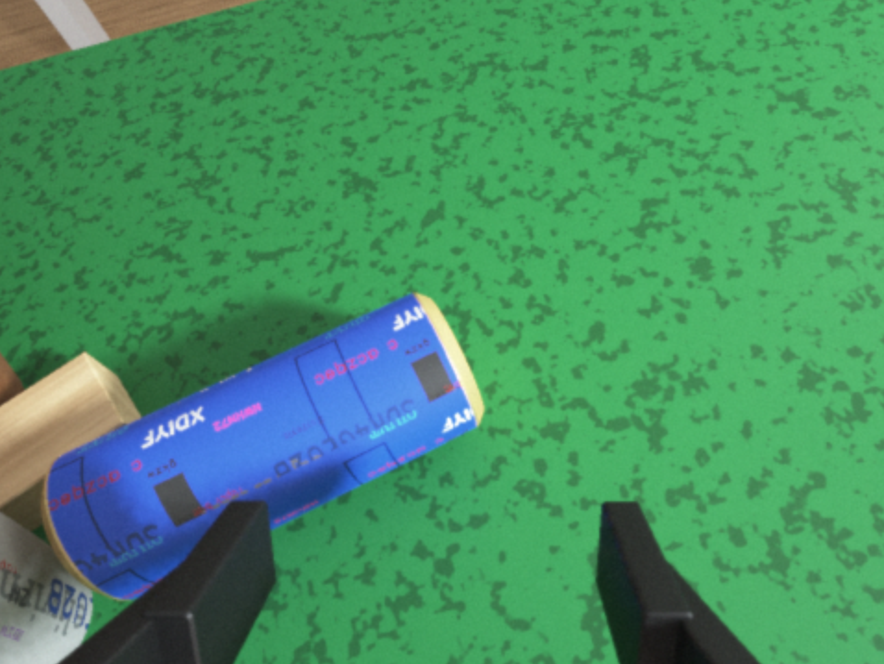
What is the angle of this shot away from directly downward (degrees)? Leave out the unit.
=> 34
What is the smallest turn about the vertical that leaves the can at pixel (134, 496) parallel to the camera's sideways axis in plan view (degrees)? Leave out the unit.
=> 24
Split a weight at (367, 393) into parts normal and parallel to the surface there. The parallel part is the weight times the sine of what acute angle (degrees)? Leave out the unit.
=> 29
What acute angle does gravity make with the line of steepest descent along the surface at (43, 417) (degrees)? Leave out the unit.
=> 90
